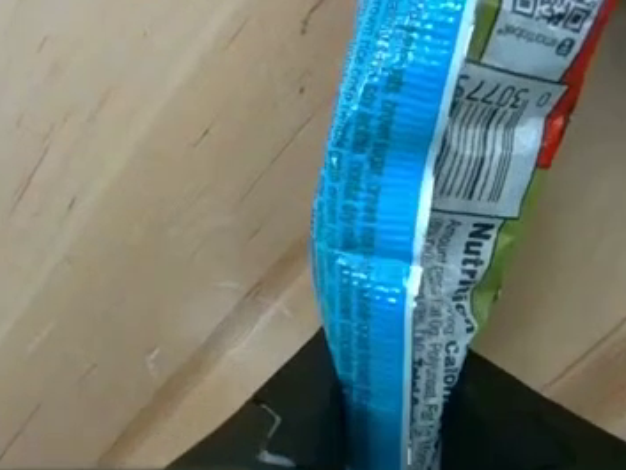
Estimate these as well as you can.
How far does pixel (11, 282) lie from the point of view of this shot in centimeters?
10.5 cm
Please report the distance between the lens and pixel (460, 155). I need it in centimeters.
6.7 cm
Let me know the depth of pixel (151, 343). I need it in centimeters.
10.9 cm
Which one is more distant from the lens: pixel (174, 164) or pixel (336, 158)?
Pixel (174, 164)
Give me the direct distance from pixel (174, 164) to pixel (132, 208). I need it in centimeters.
1.1 cm
Could you estimate how far pixel (132, 208) is from the camera in centimeters?
9.9 cm
